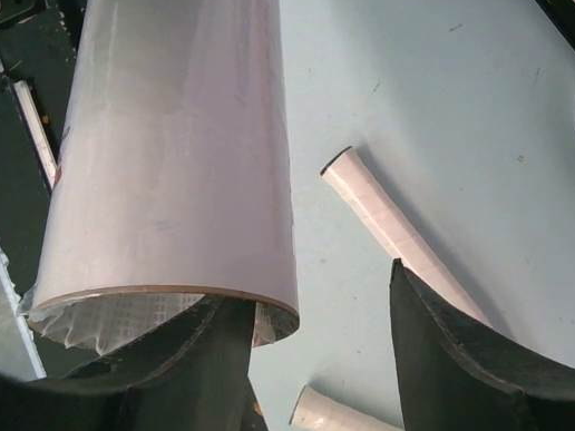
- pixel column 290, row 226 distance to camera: 128 millimeters.
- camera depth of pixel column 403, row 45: 343 millimeters.
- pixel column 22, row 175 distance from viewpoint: 400 millimeters.
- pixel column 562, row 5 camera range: 307 millimeters.
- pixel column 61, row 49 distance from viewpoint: 393 millimeters.
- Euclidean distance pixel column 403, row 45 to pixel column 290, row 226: 263 millimeters.
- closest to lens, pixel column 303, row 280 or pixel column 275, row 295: Pixel column 275, row 295.
